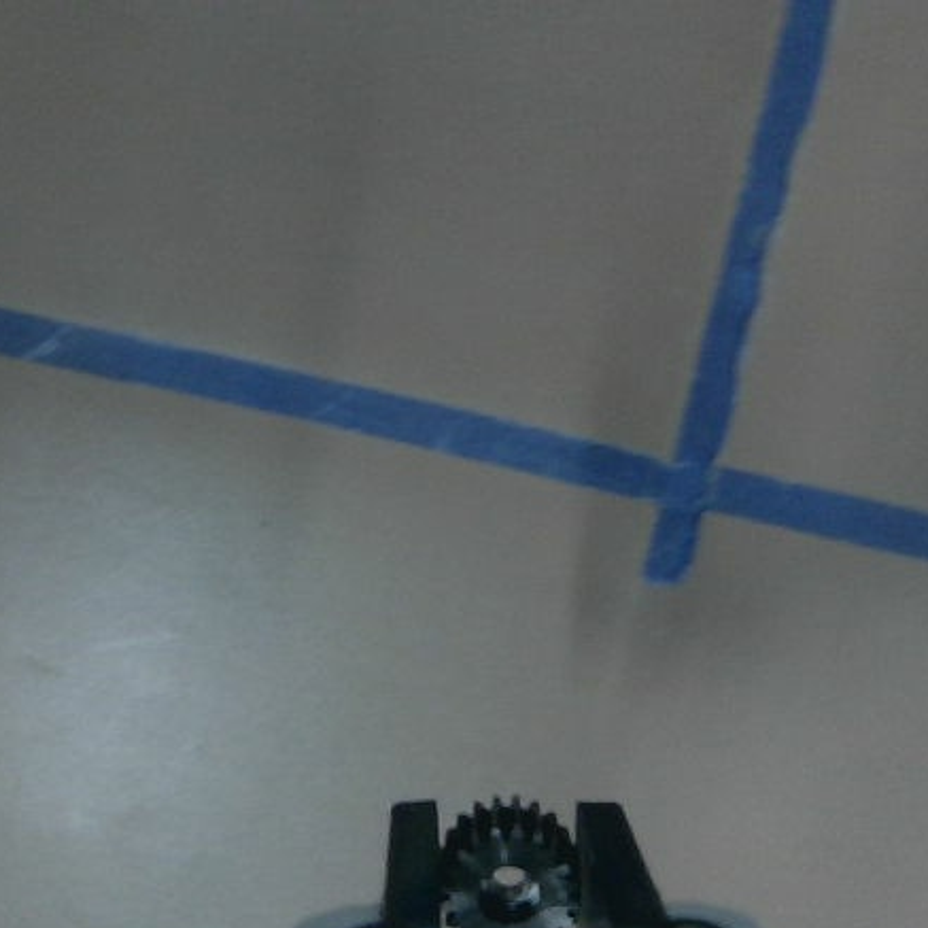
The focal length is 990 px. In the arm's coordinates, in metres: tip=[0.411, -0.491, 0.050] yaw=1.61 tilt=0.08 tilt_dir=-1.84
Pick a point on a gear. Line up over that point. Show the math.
Gear: pixel (506, 850)
Spot straight below the gripper: (505, 865)
Offset right in the picture ~ 0.001 m
Offset up in the picture ~ 0.007 m
Picture right, in the arm's axes = (cos(yaw), sin(yaw)) = (cos(1.61), sin(1.61)) = (-0.039, 0.999)
Picture up, in the arm's axes = (-sin(yaw), cos(yaw)) = (-0.999, -0.039)
Move = offset right * picture right + offset up * picture up = 0.001 * (-0.039, 0.999) + 0.007 * (-0.999, -0.039) = (-0.007, 0.001) m
New position = tip + move = (0.411, -0.491) + (-0.007, 0.001) = (0.404, -0.490) m
Distance to move = sqrt((-0.007)**2 + 0.001**2) = 0.007 m
Lined up to begin with (within 0.02 m)? 0.007 < 0.02, so yes
